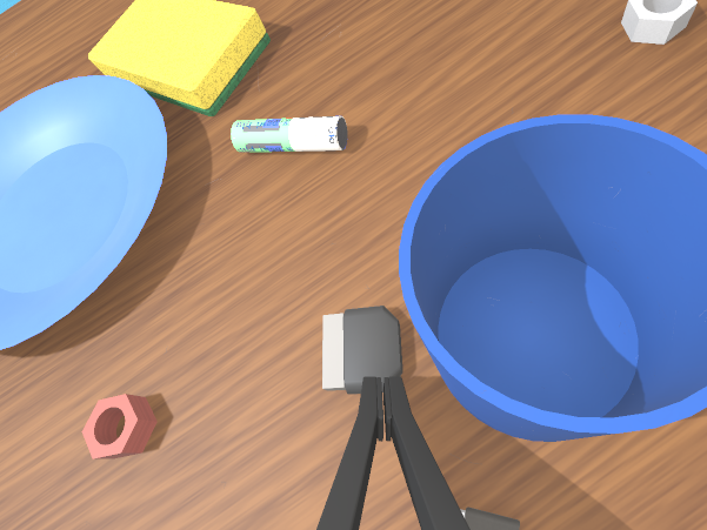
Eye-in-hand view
point <399, 156> range from camera = 23.1 centimeters
nearer to lens (the plug at <360, 348> / the plate at <29, 215>) = the plug
farther object (the mug at <605, 286> | point <100, 380>) = point <100, 380>
distant one of point <71, 326>, the nut at <108, 422> = point <71, 326>
the plate at <29, 215> distance from the plug at <360, 348> = 24.8 centimeters
distance between point <459, 307> and point <520, 265> = 3.2 centimeters
